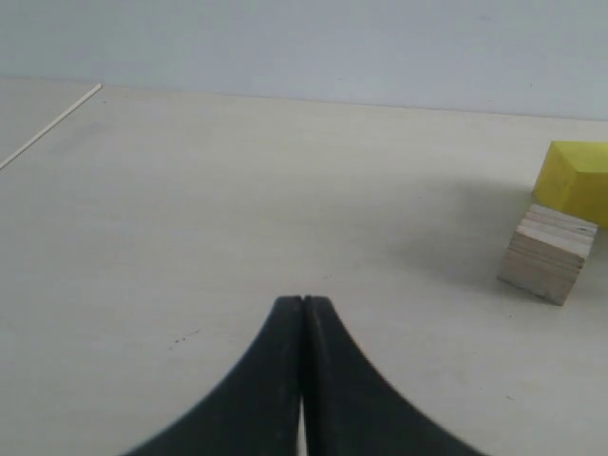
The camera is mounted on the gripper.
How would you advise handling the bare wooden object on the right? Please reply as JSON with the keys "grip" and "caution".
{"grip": "Hold it by two opposite flat sides", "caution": "Avoid bumping the yellow object next to it"}

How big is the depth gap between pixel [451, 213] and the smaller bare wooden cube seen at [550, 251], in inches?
4.4 inches

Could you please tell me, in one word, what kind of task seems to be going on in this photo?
Manipulation

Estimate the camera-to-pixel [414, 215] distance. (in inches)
17.8 inches

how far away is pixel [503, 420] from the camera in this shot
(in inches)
11.2 inches

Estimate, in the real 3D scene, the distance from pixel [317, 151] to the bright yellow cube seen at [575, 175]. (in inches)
10.3 inches

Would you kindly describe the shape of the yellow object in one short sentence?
It is box-shaped, with flat sides and straight edges.

